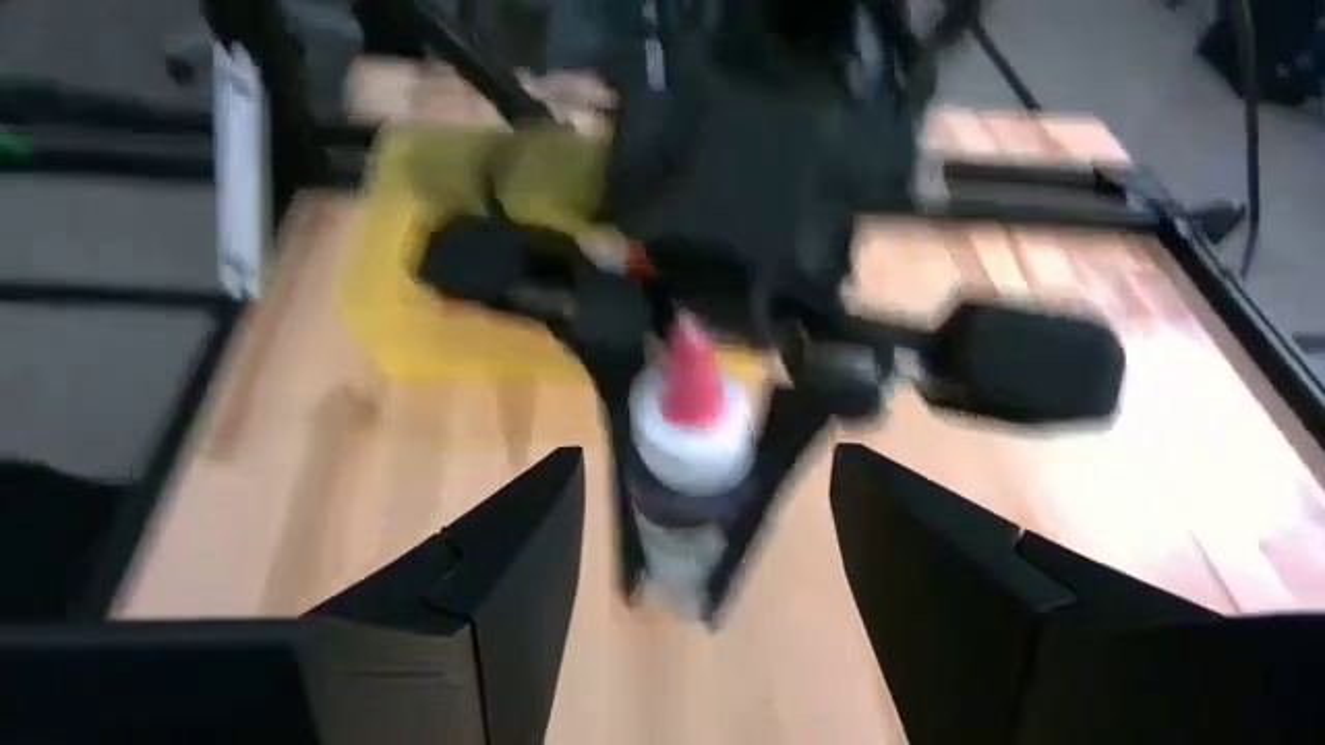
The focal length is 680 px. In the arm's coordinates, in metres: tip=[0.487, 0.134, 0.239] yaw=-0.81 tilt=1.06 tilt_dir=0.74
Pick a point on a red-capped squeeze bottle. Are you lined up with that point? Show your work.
Red-capped squeeze bottle: at (692, 421)
Where the gripper would land, going straight down: below the image
Error right in the image ≈ -0.002 m
Error up in the image ≈ 0.030 m
Image right, in the arm's axes = (cos(yaw), sin(yaw)) = (cos(-0.81), sin(-0.81)) = (0.689, -0.724)
Image up, in the arm's axes = (-sin(yaw), cos(yaw)) = (0.724, 0.689)
Move = error right × image right + error up × image up = -0.002 × (0.689, -0.724) + 0.030 × (0.724, 0.689) = (0.020, 0.022) m
New position = tip + move = (0.487, 0.134) + (0.020, 0.022) = (0.507, 0.156) m
Length of the move = √(0.020² + 0.022²) = 0.030 m
Lined up (within 0.02 m)? 0.030 ≥ 0.02, so no
